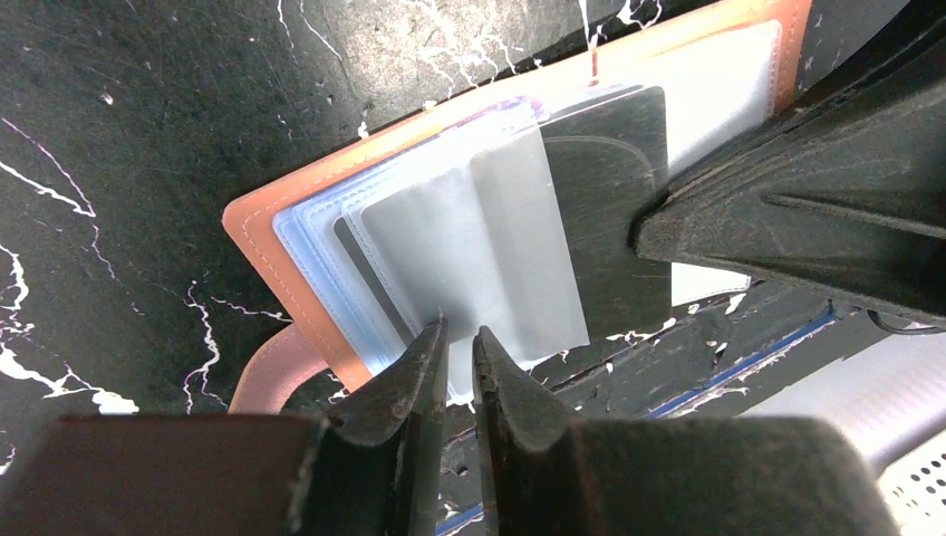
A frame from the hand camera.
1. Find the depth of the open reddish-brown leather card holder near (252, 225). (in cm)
11.7 cm
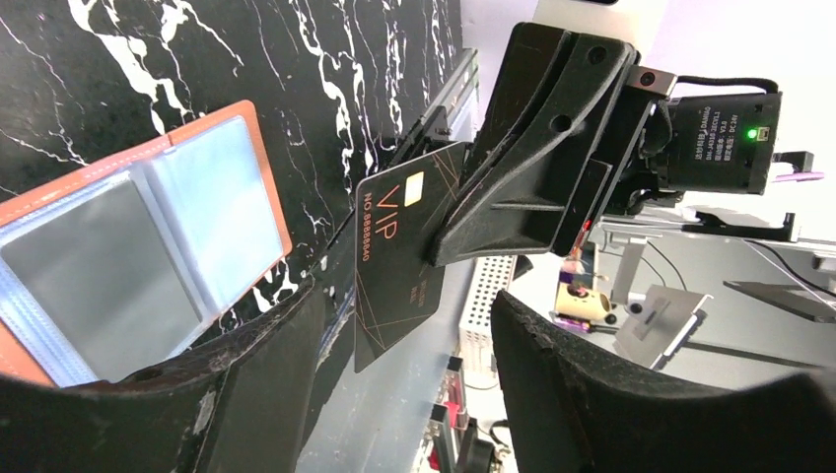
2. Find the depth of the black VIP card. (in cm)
15.4 cm
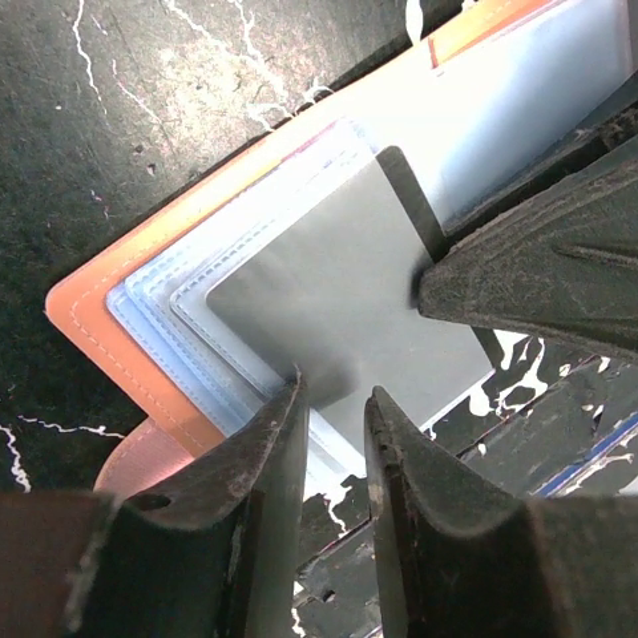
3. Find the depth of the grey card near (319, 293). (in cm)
13.7 cm
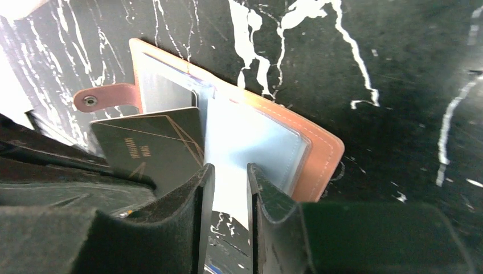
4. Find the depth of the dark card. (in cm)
14.1 cm
